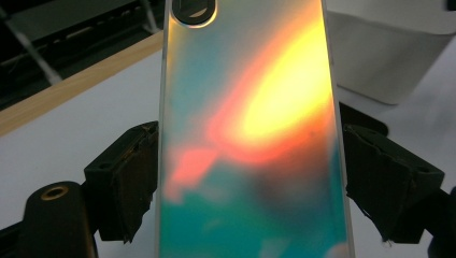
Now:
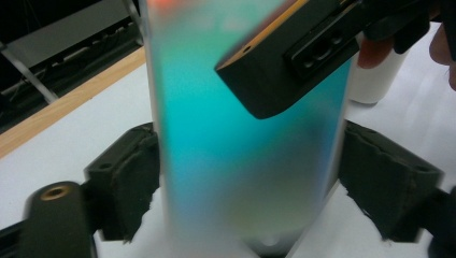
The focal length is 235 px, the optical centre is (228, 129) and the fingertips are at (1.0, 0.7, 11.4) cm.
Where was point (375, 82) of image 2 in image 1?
[399, 83]
